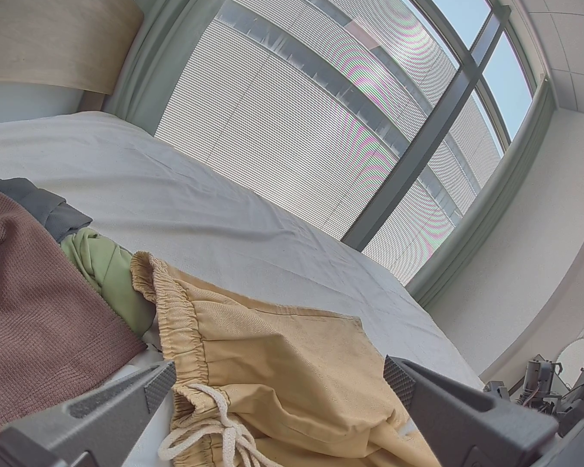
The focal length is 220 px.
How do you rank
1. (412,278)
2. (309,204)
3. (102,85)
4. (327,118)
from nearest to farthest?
(102,85), (327,118), (309,204), (412,278)

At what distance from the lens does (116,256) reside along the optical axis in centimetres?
17.6

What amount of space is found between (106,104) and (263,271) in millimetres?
1016

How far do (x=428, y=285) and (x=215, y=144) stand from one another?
1.886 metres

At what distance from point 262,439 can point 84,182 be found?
17.81 inches

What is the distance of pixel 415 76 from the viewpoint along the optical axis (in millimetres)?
1173

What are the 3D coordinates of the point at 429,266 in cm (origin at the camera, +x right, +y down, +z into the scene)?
(113.3, 24.9, 166.5)

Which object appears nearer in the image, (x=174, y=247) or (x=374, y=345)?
(x=174, y=247)

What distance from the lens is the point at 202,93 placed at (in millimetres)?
916

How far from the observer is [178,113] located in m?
0.916

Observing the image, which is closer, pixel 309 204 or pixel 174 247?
pixel 174 247

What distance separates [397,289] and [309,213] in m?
0.680

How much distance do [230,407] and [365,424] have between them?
122mm

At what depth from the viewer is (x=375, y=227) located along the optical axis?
143.9 centimetres

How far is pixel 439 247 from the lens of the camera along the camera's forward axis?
5.537ft

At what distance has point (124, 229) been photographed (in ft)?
0.911

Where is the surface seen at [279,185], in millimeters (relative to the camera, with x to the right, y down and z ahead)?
(-67, -267, 1237)

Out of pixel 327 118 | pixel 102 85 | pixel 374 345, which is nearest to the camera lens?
pixel 374 345

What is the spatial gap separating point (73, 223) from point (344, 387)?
308 mm

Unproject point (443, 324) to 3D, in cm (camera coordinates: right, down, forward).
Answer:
(135.1, 77.0, 166.5)

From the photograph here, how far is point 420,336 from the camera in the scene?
0.706 metres

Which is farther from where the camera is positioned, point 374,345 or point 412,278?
point 412,278

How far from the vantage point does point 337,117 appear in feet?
3.806
